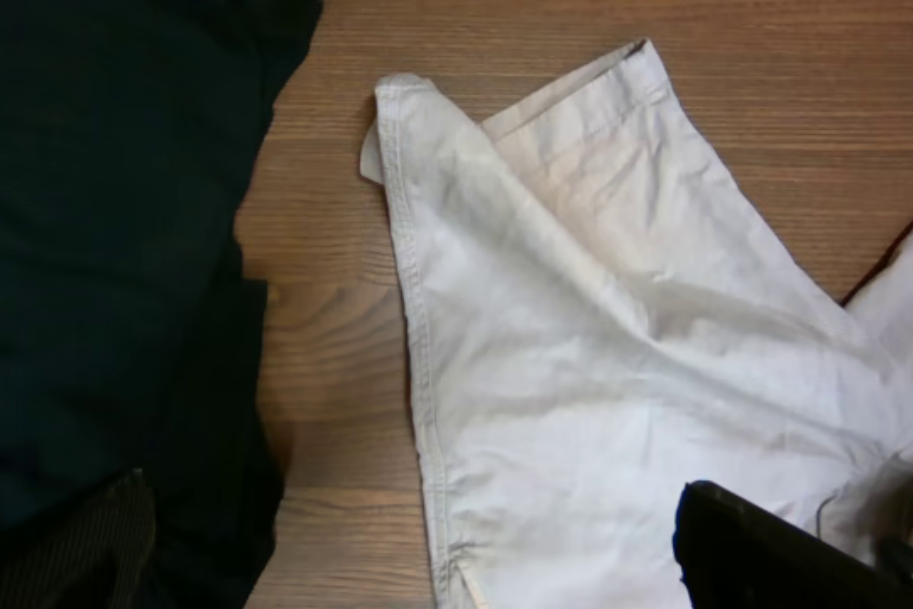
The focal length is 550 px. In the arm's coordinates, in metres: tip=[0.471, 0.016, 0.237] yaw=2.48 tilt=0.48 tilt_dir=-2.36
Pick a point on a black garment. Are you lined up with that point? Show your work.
Black garment: at (71, 110)
Going straight down, the gripper lands at: (390, 370)
Offset right in the picture ~ -0.178 m
Offset up in the picture ~ 0.146 m
Picture right, in the arm's axes = (cos(yaw), sin(yaw)) = (cos(2.48), sin(2.48)) = (-0.789, 0.614)
Picture up, in the arm's axes = (-sin(yaw), cos(yaw)) = (-0.614, -0.789)
Move = offset right * picture right + offset up * picture up = -0.178 * (-0.789, 0.614) + 0.146 * (-0.614, -0.789) = (0.051, -0.224) m
New position = tip + move = (0.471, 0.016) + (0.051, -0.224) = (0.522, -0.208) m
Length of the move = sqrt(0.051**2 + (-0.224)**2) = 0.230 m
Lined up (within 0.02 m)? 0.230 >= 0.02, so no
